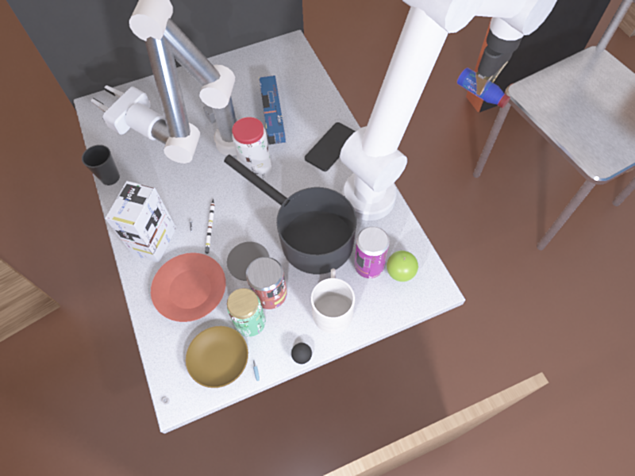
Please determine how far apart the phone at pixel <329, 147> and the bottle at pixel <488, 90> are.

Estimated: 40 centimeters.

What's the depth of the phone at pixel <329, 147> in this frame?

About 127 centimeters.

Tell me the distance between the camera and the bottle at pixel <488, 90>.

119 centimeters.

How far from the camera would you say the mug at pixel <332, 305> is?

Approximately 108 centimeters.

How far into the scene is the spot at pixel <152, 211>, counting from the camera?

I'd estimate 105 centimeters.

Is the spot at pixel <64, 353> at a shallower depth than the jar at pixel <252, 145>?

nope

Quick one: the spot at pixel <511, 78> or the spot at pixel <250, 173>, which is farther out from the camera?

I think the spot at pixel <511, 78>.

